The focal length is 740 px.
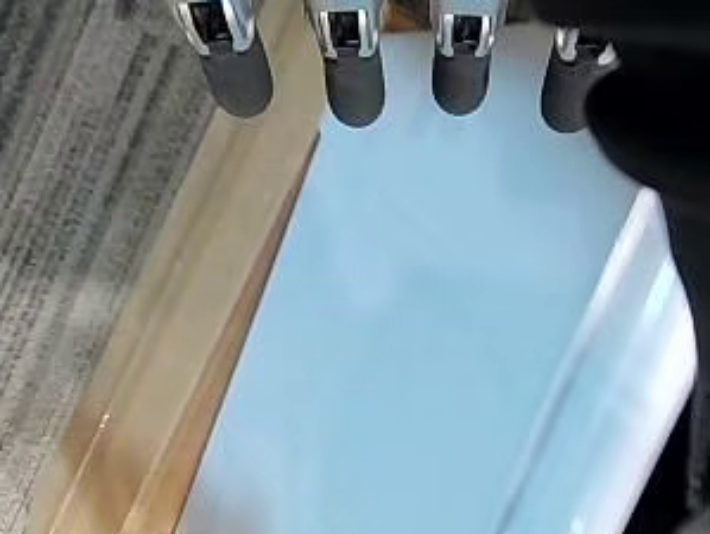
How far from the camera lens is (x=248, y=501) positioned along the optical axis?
386 millimetres

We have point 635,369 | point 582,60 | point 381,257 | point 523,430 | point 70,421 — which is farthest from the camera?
point 70,421

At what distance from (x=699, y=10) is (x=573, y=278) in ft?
0.502

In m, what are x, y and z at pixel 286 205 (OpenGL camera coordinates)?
(-0.042, 0.038, -0.454)

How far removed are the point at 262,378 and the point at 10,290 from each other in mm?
276

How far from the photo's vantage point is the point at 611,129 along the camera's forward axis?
67 mm

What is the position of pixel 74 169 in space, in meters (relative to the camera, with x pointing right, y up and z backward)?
(-0.211, 0.074, -0.576)

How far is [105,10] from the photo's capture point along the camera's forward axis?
0.548m

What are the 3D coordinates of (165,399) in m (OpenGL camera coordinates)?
(-0.124, -0.087, -0.493)

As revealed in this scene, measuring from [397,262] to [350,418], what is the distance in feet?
0.222

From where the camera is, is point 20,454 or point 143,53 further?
point 20,454

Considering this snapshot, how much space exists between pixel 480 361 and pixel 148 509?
326 mm

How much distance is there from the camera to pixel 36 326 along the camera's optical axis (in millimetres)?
606

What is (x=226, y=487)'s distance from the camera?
1.369 ft

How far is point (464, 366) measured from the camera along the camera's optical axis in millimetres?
237

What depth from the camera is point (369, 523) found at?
0.872ft

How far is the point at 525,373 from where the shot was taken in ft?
0.675

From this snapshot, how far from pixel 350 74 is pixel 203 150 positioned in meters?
0.441

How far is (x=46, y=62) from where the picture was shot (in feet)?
1.794

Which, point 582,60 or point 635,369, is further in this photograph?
point 635,369

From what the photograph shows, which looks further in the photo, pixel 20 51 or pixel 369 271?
pixel 20 51

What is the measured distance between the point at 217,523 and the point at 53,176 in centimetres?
30.2

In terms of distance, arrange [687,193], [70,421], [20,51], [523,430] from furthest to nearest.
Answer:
[70,421] > [20,51] > [523,430] > [687,193]
